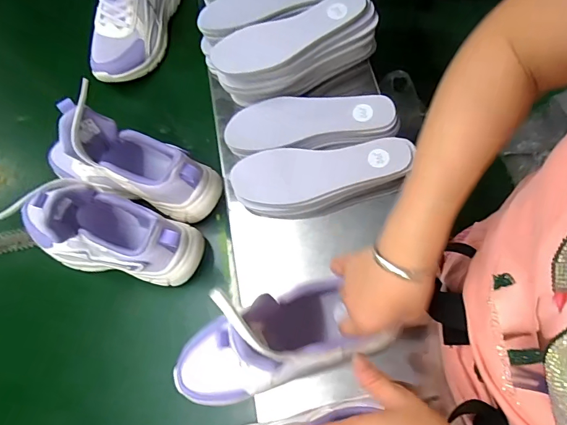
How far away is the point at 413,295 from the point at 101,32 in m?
0.621

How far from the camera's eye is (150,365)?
1.652 ft

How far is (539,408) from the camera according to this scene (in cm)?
24.5

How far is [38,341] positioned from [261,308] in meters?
0.354

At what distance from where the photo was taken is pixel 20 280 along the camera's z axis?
0.586 m

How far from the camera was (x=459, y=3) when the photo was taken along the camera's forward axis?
1.499 m

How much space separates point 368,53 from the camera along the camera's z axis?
57.0 centimetres

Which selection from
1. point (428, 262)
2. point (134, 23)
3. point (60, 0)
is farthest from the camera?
point (60, 0)

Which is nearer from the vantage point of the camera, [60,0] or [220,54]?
[220,54]

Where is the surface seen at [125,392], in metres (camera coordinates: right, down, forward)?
(-0.182, 0.212, 0.497)

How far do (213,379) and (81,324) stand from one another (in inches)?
9.06

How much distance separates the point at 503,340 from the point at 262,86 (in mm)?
418

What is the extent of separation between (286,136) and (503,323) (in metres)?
0.346

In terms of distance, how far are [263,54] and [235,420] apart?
0.458 meters

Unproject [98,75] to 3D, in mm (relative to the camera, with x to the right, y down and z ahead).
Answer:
(-278, -208, 661)

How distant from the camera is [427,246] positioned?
0.302 m

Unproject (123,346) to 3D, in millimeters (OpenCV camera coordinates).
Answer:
(-193, 165, 521)

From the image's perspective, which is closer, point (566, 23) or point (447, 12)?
point (566, 23)

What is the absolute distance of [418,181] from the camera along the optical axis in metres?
0.306

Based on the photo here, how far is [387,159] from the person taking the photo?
49.4cm

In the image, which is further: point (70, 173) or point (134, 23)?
point (134, 23)

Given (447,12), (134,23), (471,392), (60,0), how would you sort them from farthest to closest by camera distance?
(447,12), (60,0), (134,23), (471,392)

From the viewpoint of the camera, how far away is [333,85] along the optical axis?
0.597 m
